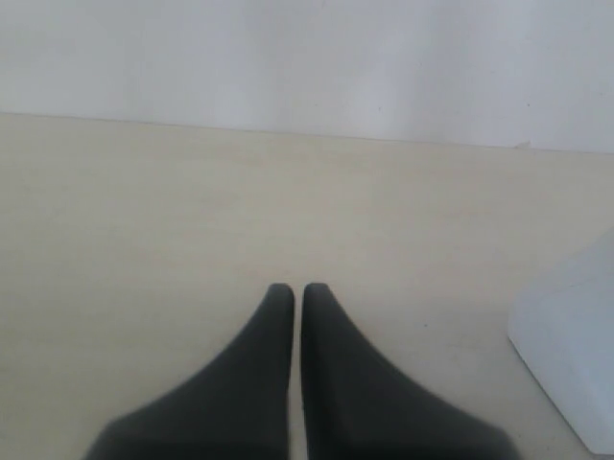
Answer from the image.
Prompt: Which is the closer of the two, the spot at pixel (449, 101) or the table at (144, 211)?
Response: The table at (144, 211).

Prompt: The spot at pixel (58, 360) is it farther from camera than the spot at pixel (383, 290)? True or false?
Response: False.

Prompt: whats closer to the camera the spot at pixel (175, 174) or the spot at pixel (133, 308)
Response: The spot at pixel (133, 308).

Prompt: What's the depth of the spot at pixel (50, 174) in this frame?
Response: 21.1 inches.

Prompt: Find the distance between the spot at pixel (359, 27) and the camera.
Response: 23.8 inches.

Prompt: Please estimate how far the spot at pixel (175, 174) lies from the table at (144, 211).
Response: 3.3 inches.

